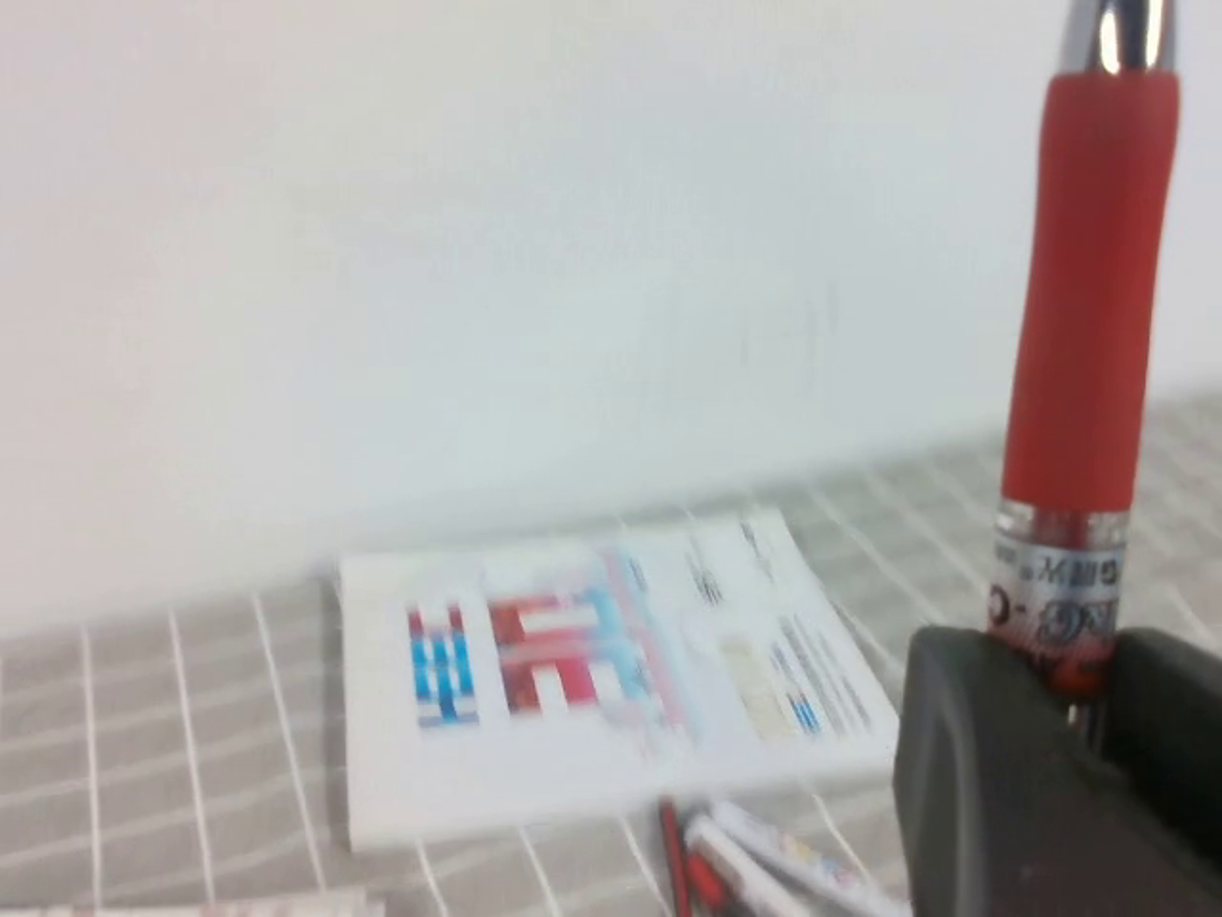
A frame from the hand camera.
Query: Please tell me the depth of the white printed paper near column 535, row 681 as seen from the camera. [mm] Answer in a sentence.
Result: It's about 631 millimetres away.
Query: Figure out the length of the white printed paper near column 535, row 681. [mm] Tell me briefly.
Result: around 284 millimetres
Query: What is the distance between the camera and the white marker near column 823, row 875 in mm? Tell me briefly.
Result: 526 millimetres, roughly.
